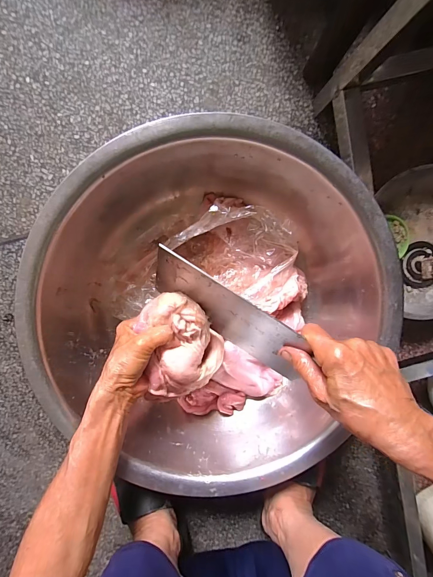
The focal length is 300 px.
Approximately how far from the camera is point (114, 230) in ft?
1.318

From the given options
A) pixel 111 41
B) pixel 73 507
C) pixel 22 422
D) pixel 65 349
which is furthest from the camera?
pixel 22 422

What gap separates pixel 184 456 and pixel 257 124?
41.4 cm

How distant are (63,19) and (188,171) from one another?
0.248 metres

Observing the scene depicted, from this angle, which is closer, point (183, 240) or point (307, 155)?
point (307, 155)

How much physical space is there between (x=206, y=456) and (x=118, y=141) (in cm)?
40.1

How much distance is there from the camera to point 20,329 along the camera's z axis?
1.028 ft

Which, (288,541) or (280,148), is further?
(288,541)

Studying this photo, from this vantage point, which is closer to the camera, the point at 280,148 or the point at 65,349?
the point at 280,148

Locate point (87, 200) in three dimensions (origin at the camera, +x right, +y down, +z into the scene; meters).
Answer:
(-0.142, -0.095, 0.323)

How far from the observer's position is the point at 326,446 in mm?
376

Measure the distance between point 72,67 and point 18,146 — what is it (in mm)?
127

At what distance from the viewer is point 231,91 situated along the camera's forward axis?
431 mm

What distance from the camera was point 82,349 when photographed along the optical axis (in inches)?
15.59

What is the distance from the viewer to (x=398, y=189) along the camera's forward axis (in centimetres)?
46.4

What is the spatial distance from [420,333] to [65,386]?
0.557m

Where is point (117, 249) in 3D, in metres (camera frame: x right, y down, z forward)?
(-0.141, -0.054, 0.414)

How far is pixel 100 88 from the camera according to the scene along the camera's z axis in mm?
411

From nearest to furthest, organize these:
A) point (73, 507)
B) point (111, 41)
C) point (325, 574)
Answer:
point (325, 574) → point (73, 507) → point (111, 41)

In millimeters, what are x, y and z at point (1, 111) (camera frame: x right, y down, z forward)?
(-293, -238, 400)

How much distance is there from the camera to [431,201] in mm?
491

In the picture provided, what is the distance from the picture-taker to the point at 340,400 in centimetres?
26.2

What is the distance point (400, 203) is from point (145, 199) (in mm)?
387
